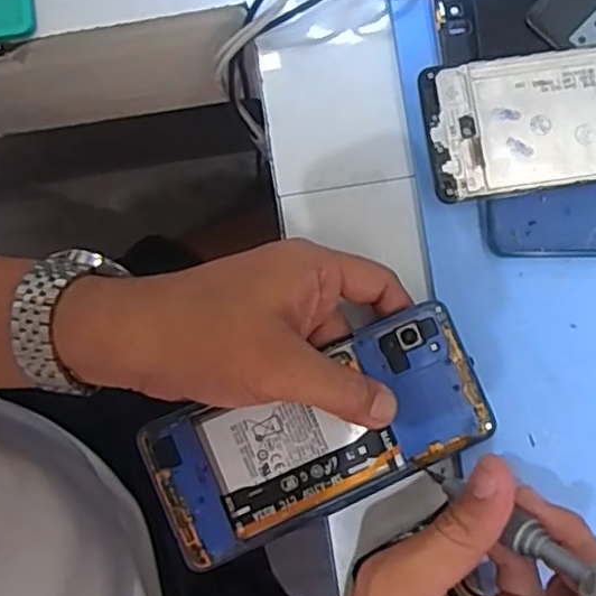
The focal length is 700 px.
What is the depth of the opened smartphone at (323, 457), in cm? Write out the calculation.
Edges: (161, 506), (471, 366)
Physical size parallel to the image plane ≈ 16.1 cm
Size in pixels = sqrt((471 - 161)^2 + (506 - 366)^2) = 340 px
Distance from the camera = focal length * physical size / size in pixels = 700 * 16.1 / 340 = 33.1 cm
